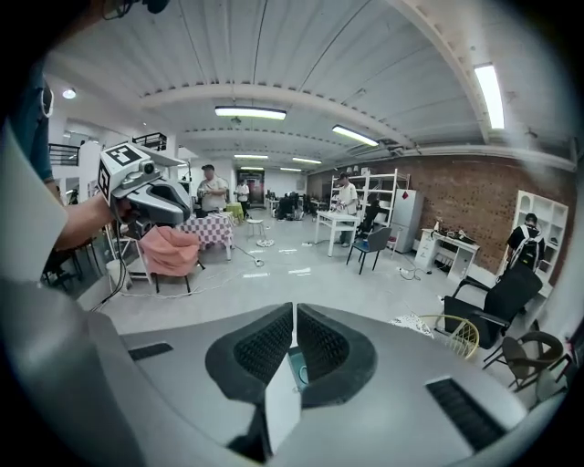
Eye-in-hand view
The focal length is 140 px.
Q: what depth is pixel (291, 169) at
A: 642 centimetres
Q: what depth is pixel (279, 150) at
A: 573 centimetres
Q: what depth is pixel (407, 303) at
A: 159 centimetres
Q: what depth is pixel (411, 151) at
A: 290 centimetres
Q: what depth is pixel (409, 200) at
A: 296 centimetres
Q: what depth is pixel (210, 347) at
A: 5 centimetres
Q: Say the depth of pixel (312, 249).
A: 339 centimetres
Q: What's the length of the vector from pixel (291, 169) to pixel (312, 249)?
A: 479 centimetres
